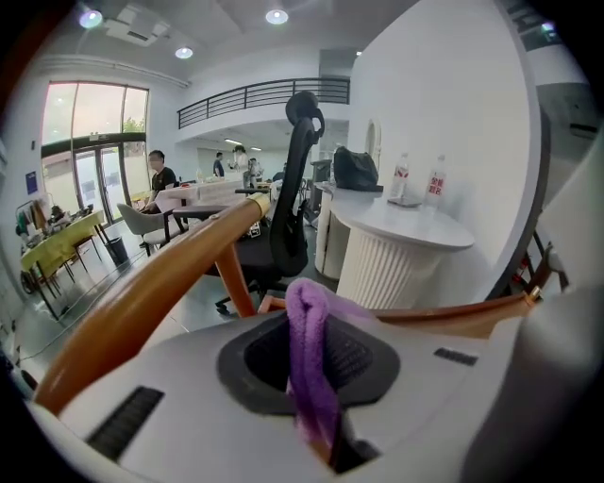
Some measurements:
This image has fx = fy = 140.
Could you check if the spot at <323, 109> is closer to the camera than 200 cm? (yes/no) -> no
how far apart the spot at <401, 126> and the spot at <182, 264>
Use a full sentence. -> The spot at <401, 126> and the spot at <182, 264> sit about 145.3 cm from each other.
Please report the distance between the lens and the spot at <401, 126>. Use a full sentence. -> The spot at <401, 126> sits 80.6 cm from the camera.
